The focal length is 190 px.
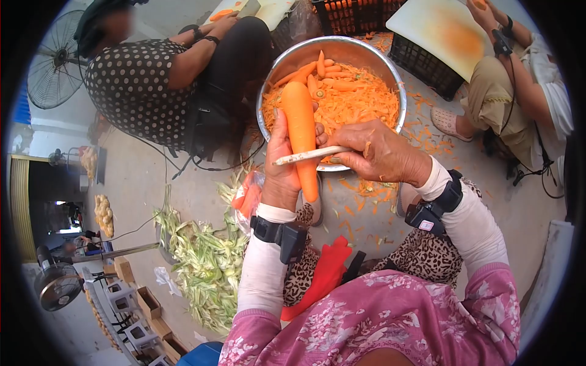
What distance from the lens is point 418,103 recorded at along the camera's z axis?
62.3 centimetres

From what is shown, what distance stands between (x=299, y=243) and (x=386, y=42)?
95.8cm

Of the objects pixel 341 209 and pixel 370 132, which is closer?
pixel 370 132

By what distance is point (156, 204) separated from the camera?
1.08m

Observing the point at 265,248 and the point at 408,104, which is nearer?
the point at 265,248

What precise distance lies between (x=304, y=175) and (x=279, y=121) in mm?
85

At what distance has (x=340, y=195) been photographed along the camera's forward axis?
721mm

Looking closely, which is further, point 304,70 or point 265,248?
point 304,70

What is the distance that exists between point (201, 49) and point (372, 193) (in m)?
0.78

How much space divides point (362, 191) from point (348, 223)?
0.456 feet

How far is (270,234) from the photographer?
11.05 inches

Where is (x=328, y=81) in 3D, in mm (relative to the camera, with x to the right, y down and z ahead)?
(143, -404, 700)

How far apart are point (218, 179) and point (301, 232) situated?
74.6 centimetres

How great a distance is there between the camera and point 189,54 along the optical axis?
1.250ft

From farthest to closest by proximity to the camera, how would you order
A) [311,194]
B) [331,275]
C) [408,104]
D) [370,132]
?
1. [408,104]
2. [331,275]
3. [311,194]
4. [370,132]

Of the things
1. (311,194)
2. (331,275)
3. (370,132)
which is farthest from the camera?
(331,275)

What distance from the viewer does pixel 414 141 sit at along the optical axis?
630 mm

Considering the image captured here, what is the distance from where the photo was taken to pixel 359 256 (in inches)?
22.39

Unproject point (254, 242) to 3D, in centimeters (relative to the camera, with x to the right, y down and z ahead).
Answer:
(-6.4, 10.4, 29.0)

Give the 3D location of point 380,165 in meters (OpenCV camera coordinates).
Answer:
(0.104, -0.016, 0.207)

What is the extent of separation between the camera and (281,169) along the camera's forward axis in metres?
0.27

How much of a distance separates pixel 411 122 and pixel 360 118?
11.55 inches

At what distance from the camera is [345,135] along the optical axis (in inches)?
8.59
